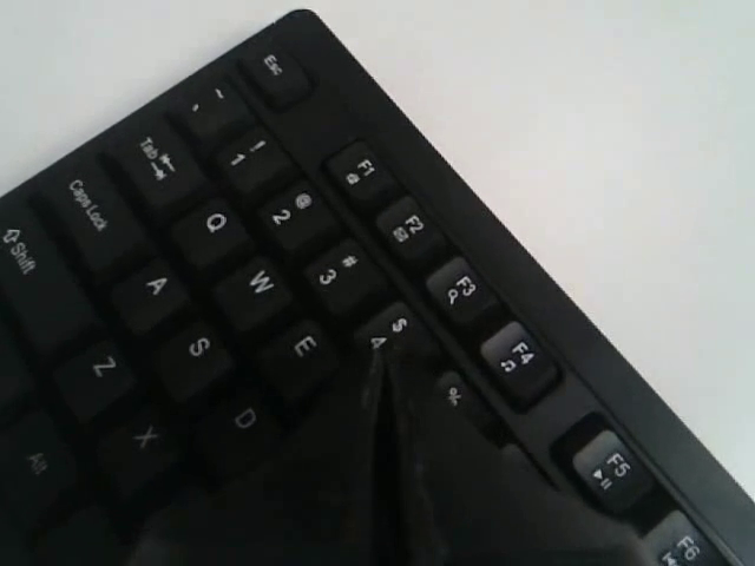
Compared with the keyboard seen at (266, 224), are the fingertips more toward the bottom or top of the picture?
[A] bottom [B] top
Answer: [A] bottom
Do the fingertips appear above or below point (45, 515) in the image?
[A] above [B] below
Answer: [A] above
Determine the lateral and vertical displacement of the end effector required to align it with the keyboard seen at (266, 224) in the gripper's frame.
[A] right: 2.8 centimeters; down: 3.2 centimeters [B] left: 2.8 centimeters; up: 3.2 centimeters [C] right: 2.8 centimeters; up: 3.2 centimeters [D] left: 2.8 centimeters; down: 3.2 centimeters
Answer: [B] left: 2.8 centimeters; up: 3.2 centimeters
